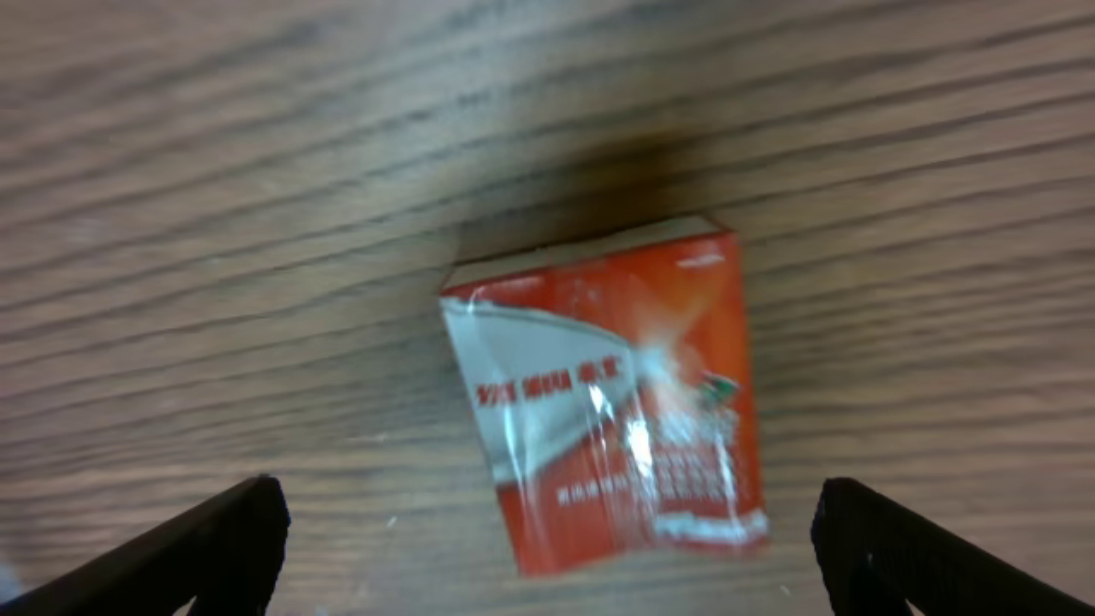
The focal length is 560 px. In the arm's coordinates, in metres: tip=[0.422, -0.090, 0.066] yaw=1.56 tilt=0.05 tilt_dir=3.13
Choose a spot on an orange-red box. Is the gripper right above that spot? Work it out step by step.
Orange-red box: at (594, 324)
Spot straight below the gripper: (542, 387)
Error right in the image ≈ 0.012 m
Error up in the image ≈ 0.016 m
Image right, in the arm's axes = (cos(yaw), sin(yaw)) = (cos(1.56), sin(1.56)) = (0.011, 1.000)
Image up, in the arm's axes = (-sin(yaw), cos(yaw)) = (-1.000, 0.011)
Move = error right × image right + error up × image up = 0.012 × (0.011, 1.000) + 0.016 × (-1.000, 0.011) = (-0.016, 0.012) m
New position = tip + move = (0.422, -0.090) + (-0.016, 0.012) = (0.406, -0.078) m
Length of the move = √((-0.016)² + 0.012²) = 0.02000 m
Lined up (within 0.02 m)? 0.02000 ≥ 0.02, so no
